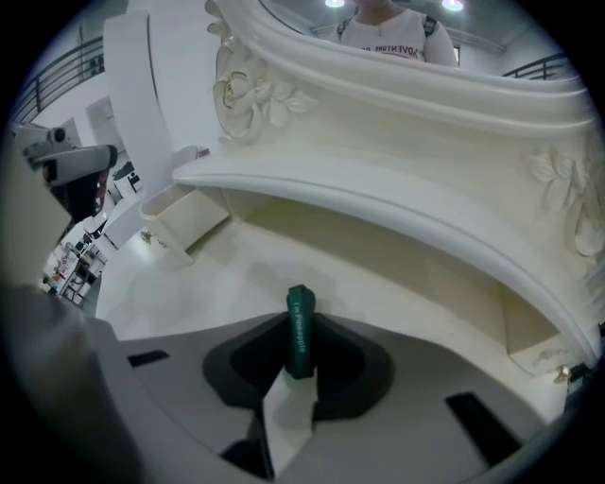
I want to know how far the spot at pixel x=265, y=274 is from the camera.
Around 5.6 inches.
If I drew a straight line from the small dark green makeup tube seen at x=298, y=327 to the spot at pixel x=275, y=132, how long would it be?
Around 9.6 inches.
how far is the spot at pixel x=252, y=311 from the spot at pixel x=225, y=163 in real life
Around 6.6 inches.
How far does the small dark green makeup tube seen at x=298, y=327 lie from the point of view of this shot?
Around 3.8 inches.
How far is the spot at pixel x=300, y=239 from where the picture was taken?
Around 6.8 inches.
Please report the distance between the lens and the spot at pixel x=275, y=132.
Around 7.1 inches.
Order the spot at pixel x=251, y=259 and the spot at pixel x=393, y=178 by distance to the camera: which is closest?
The spot at pixel x=393, y=178.
